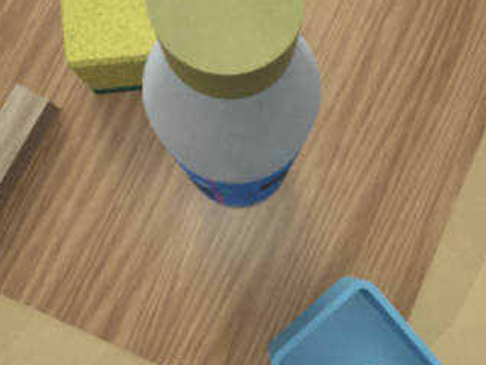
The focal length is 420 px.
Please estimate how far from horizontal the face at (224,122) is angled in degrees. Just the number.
65
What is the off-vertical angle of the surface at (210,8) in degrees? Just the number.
90
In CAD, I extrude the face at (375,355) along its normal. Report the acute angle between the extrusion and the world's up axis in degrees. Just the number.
0
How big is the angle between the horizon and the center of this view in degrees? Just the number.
81
